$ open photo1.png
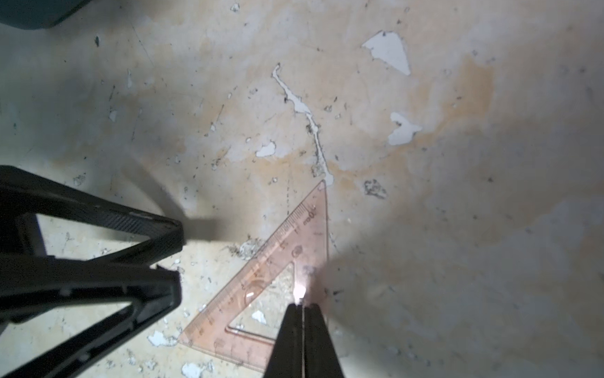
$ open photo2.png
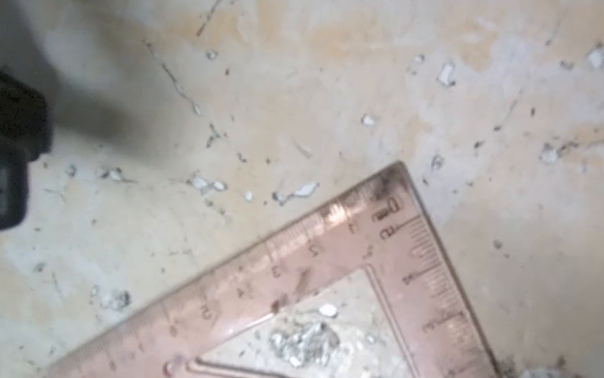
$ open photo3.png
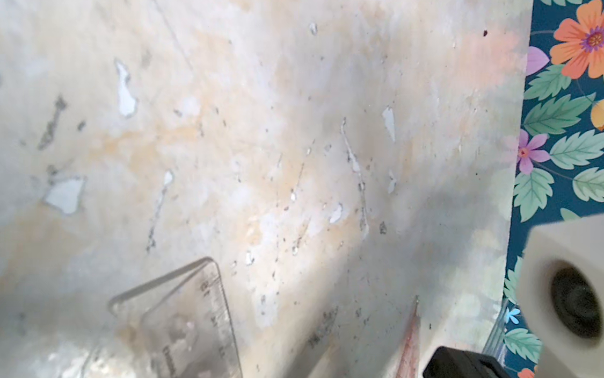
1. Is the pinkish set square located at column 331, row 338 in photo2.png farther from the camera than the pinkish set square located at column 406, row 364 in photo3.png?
no
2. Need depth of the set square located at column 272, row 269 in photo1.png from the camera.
roughly 11.6cm
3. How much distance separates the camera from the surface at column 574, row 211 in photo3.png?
roughly 62.2cm
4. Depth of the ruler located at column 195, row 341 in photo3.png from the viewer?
roughly 9.4cm
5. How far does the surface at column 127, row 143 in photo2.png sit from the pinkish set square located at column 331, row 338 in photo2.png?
roughly 6.8cm
